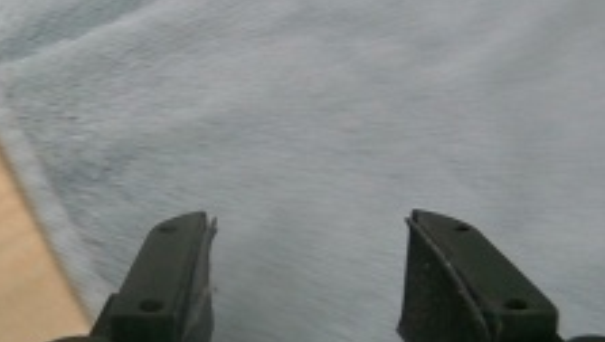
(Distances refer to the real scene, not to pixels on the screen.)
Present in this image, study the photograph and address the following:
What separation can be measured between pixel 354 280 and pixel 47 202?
0.080 m

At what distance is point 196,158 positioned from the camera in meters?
0.161

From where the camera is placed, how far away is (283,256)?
0.491 ft

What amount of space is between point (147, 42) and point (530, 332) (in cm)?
14.6

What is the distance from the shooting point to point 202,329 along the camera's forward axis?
9.0 centimetres

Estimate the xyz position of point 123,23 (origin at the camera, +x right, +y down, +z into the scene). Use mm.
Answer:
(-56, -46, 184)

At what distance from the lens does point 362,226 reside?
0.161 meters

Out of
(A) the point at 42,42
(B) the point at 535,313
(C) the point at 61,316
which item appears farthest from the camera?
(A) the point at 42,42

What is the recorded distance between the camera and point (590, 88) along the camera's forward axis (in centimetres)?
22.3

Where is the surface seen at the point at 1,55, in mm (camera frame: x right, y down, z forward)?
(-86, -33, 163)

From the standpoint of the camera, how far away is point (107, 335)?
7.4 cm

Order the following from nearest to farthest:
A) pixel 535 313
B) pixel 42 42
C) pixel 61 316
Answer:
1. pixel 535 313
2. pixel 61 316
3. pixel 42 42

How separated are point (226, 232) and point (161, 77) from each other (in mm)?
55

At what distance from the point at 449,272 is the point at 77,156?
4.14 inches

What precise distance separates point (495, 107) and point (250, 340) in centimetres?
11.9

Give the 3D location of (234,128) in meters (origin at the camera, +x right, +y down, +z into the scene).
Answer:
(-0.020, -0.012, 0.170)

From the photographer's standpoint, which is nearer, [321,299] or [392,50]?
[321,299]

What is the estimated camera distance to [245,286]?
0.141 meters

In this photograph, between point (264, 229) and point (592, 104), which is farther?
point (592, 104)

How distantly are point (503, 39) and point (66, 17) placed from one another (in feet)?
0.504

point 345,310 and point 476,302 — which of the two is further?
point 345,310

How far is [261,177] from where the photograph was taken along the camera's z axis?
16.3 centimetres

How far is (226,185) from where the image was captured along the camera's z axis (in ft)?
0.518
